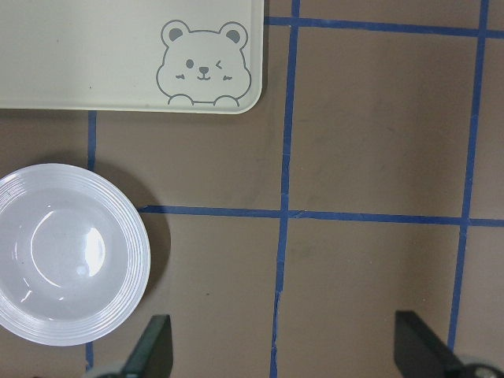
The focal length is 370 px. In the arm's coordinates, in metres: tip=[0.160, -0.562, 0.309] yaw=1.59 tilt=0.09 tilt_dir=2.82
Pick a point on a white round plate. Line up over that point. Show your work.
White round plate: at (67, 257)
Going straight down, the gripper lands at: (257, 226)
Gap right in the image ~ -0.242 m
Gap up in the image ~ -0.032 m
Image right, in the arm's axes = (cos(yaw), sin(yaw)) = (cos(1.59), sin(1.59)) = (-0.019, 1.000)
Image up, in the arm's axes = (-sin(yaw), cos(yaw)) = (-1.000, -0.019)
Move = gap right * image right + gap up * image up = -0.242 * (-0.019, 1.000) + (-0.032) * (-1.000, -0.019) = (0.037, -0.241) m
Goal = tip + move = (0.160, -0.562) + (0.037, -0.241) = (0.197, -0.803) m
Distance to move = sqrt(0.037**2 + (-0.241)**2) = 0.244 m
Lined up before the move (within 0.02 m)? 0.244 >= 0.02, so no
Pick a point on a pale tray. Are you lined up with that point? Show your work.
Pale tray: at (95, 64)
Going straight down, the gripper lands at: (257, 226)
Gap right in the image ~ -0.193 m
Gap up in the image ~ 0.206 m
Image right, in the arm's axes = (cos(yaw), sin(yaw)) = (cos(1.59), sin(1.59)) = (-0.019, 1.000)
Image up, in the arm's axes = (-sin(yaw), cos(yaw)) = (-1.000, -0.019)
Move = gap right * image right + gap up * image up = -0.193 * (-0.019, 1.000) + 0.206 * (-1.000, -0.019) = (-0.202, -0.197) m
Goal = tip + move = (0.160, -0.562) + (-0.202, -0.197) = (-0.042, -0.759) m
Distance to move = sqrt((-0.202)**2 + (-0.197)**2) = 0.282 m
Lined up (within 0.02 m)? 0.282 >= 0.02, so no
